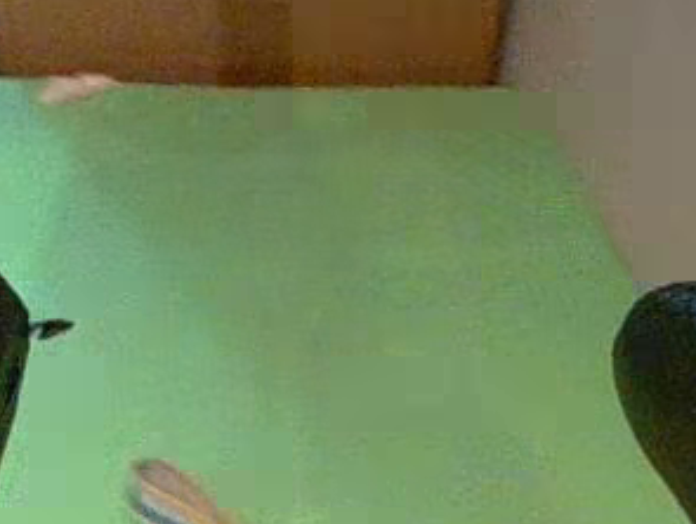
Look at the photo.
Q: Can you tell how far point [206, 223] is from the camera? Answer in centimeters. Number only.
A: 45
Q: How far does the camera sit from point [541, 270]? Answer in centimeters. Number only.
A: 44
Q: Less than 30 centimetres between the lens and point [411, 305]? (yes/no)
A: No
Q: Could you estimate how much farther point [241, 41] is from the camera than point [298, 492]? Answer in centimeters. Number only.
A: 28
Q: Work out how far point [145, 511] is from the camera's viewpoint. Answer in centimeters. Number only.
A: 29
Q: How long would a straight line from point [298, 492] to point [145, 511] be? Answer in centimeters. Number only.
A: 5
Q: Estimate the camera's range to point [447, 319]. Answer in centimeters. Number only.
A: 40
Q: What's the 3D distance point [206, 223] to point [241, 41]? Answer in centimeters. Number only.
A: 18
